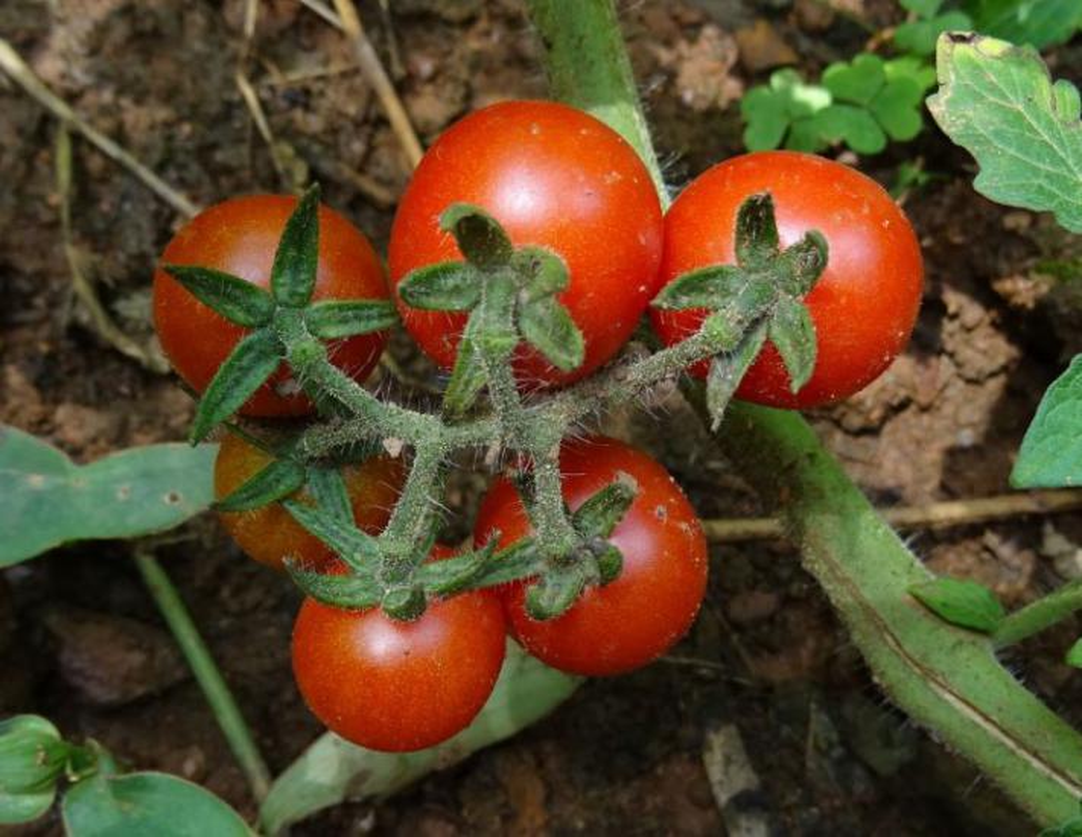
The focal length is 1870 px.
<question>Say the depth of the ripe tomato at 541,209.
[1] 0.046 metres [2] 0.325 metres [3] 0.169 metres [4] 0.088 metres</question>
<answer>3</answer>
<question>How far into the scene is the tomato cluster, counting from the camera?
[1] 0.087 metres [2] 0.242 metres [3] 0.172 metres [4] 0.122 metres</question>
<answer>3</answer>
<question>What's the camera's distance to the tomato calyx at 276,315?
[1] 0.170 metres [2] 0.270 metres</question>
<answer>1</answer>
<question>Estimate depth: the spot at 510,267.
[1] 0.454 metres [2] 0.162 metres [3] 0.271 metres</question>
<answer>2</answer>
